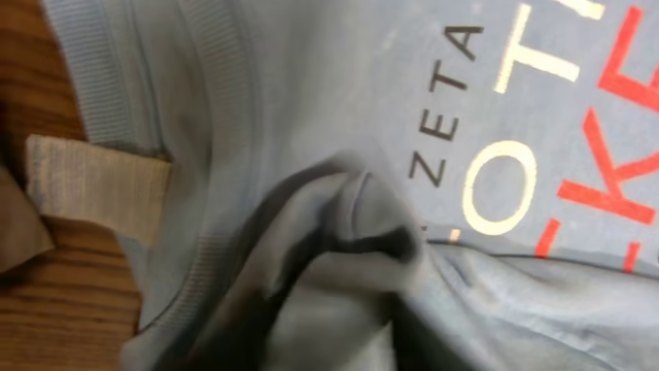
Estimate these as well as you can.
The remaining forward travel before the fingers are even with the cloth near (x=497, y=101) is 5.9 cm.
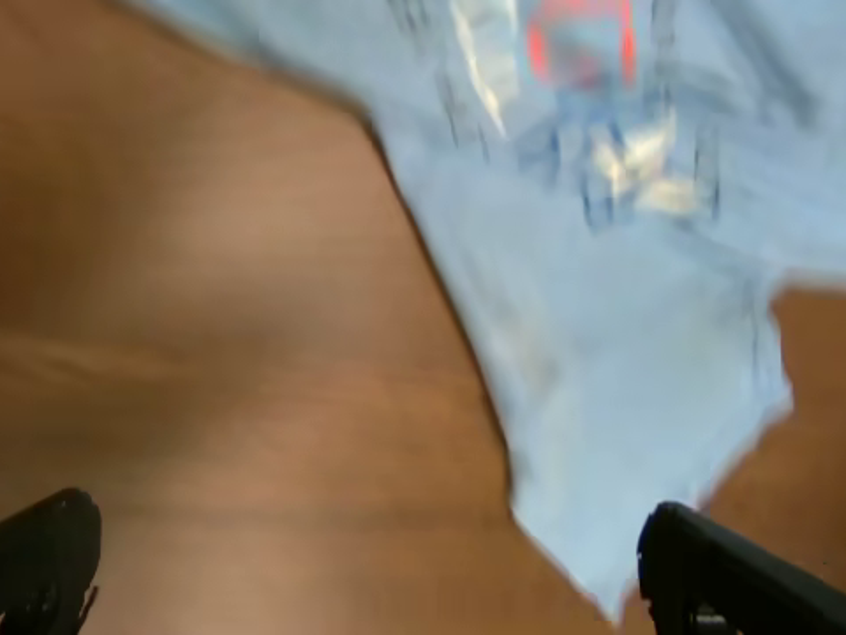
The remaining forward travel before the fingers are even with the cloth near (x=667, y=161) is 26.8 cm.
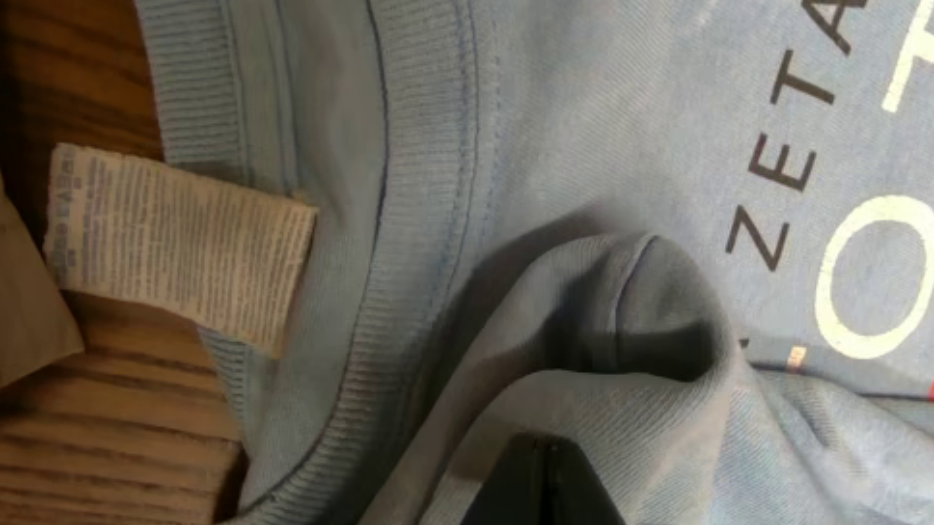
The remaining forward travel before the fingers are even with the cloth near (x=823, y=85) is 6.4 cm.
